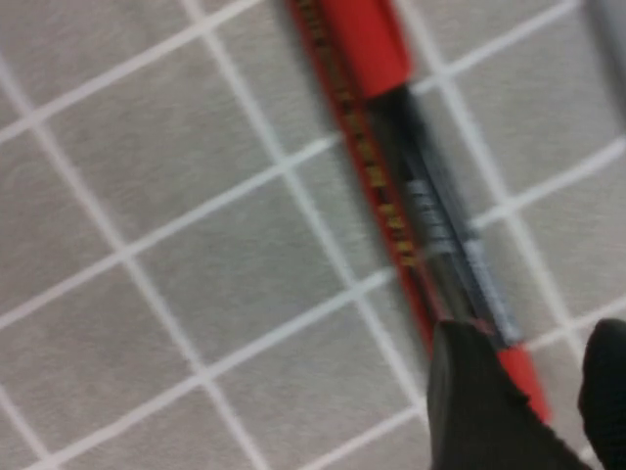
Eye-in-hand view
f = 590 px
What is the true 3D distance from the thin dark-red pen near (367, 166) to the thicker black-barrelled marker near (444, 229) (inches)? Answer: 1.0 inches.
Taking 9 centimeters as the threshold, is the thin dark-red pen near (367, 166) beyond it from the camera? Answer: Yes.
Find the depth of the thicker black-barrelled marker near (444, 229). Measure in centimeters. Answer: 15.6 centimeters.
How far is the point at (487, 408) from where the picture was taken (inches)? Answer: 3.1 inches.
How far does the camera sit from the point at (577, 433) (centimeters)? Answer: 11.1 centimeters.
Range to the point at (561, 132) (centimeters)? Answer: 15.8 centimeters.
